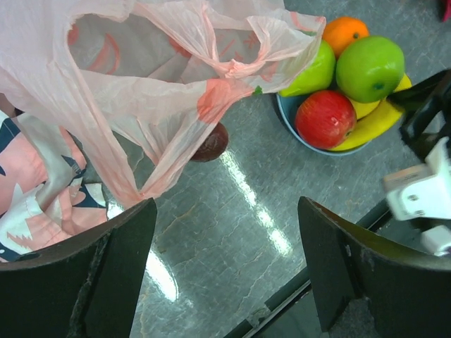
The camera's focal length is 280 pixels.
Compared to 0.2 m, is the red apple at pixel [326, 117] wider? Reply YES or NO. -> NO.
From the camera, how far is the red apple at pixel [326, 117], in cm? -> 35.4 cm.
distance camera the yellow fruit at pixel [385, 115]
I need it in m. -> 0.410 m.
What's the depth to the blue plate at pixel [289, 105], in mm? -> 402 mm.
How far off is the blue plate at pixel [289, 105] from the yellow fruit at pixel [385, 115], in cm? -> 14.7 cm.
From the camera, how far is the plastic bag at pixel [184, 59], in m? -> 0.366 m.
